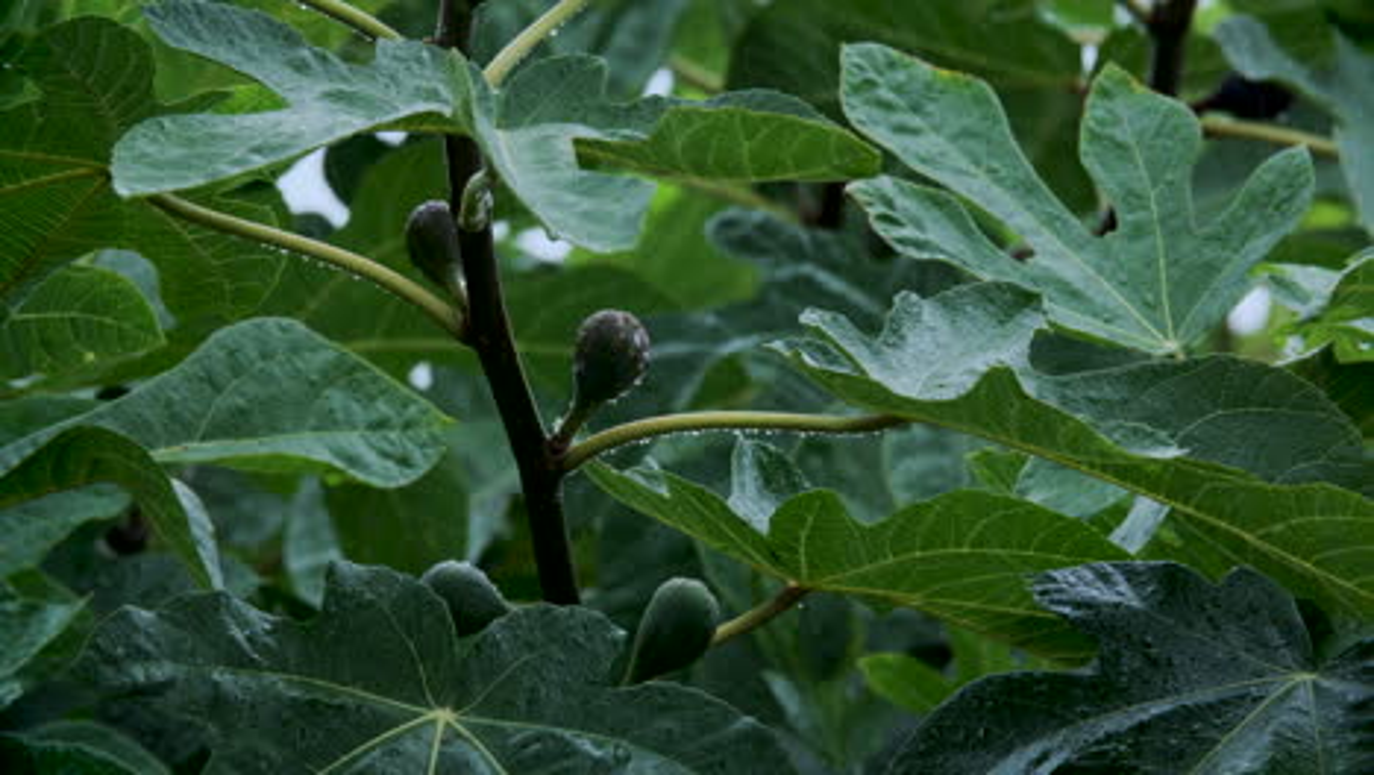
The leaf petiole at [723, 427] is at a depth of 102 cm.
Seen from the camera, the spot at pixel [908, 92] lies at a depth of 109 cm.
The camera is separated from the glossy leaf at [879, 556] by 100 cm.
Between the spot at pixel [973, 412] and the spot at pixel [1178, 239], the object deeper in the scene is the spot at pixel [1178, 239].
Taking depth into account, the glossy leaf at [879, 556] and the unripe green fig at [673, 629] are 8 cm apart.
